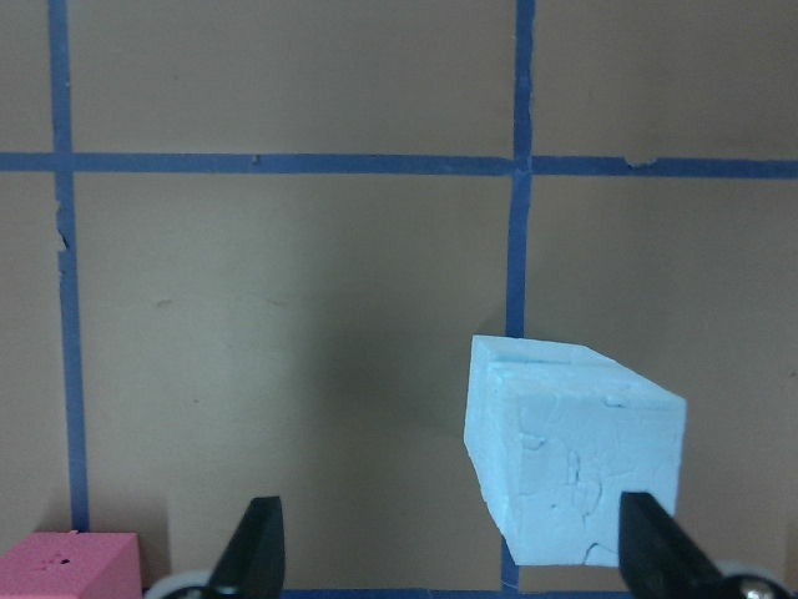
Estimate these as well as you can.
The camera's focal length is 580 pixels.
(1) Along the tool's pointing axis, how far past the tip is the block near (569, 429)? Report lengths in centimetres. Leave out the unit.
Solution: 3.9
